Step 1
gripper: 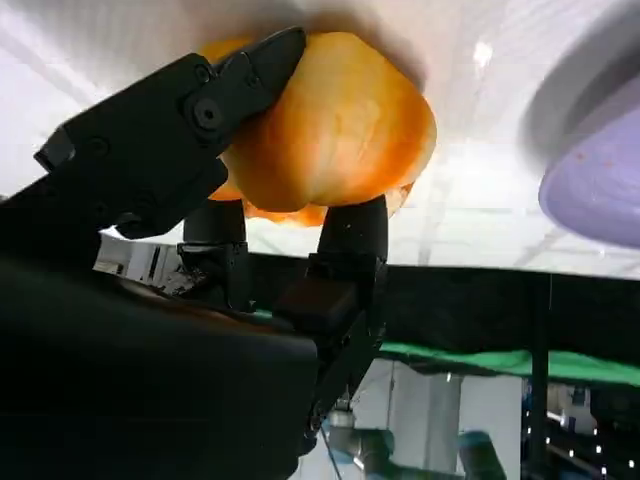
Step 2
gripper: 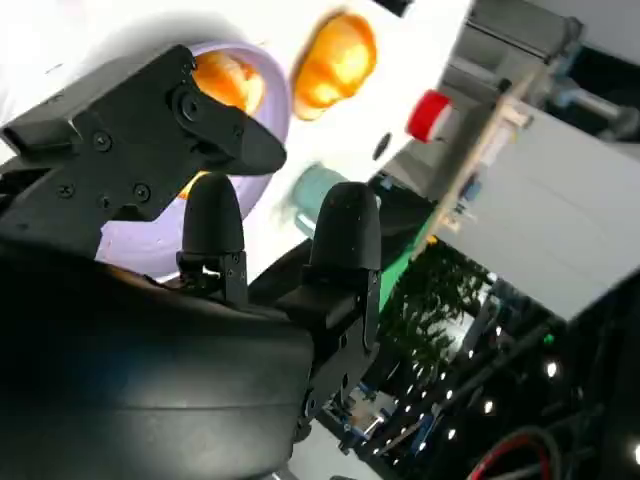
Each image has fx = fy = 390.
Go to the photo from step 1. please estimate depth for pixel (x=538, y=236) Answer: 29.6 cm
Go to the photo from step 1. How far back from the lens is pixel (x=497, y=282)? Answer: 72.3 cm
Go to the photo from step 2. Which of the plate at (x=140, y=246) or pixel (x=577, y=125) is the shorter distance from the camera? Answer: the plate at (x=140, y=246)
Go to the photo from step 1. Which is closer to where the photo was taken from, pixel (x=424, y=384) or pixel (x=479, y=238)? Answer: pixel (x=479, y=238)
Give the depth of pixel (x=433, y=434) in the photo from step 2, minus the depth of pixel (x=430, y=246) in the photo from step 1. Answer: 385.7 cm
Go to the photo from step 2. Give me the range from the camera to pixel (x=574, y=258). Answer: 231.0 cm
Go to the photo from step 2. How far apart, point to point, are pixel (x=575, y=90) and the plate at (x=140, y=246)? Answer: 235.5 cm
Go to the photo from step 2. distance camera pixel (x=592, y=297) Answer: 236.2 cm
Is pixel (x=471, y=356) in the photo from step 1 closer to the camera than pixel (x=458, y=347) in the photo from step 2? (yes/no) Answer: yes
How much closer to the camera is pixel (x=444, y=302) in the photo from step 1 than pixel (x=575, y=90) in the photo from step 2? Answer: 123.2 cm
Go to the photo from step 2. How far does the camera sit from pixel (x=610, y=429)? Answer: 270.7 cm
